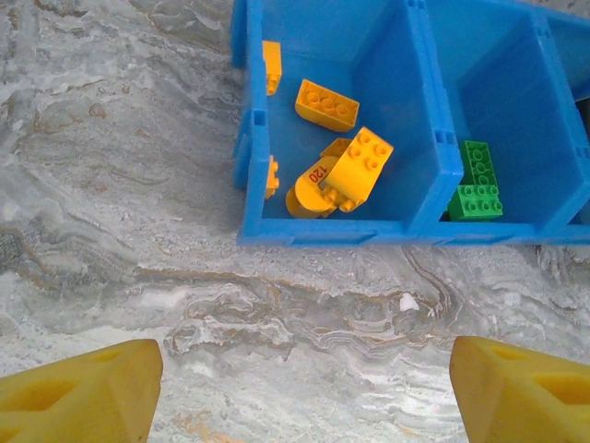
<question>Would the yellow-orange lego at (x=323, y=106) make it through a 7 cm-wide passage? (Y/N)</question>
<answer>Y</answer>
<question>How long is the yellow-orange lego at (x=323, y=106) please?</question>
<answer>around 6 cm</answer>
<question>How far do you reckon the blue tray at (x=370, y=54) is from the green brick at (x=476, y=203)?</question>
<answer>around 18 cm</answer>
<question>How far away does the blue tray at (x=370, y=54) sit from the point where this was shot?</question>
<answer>around 36 cm</answer>
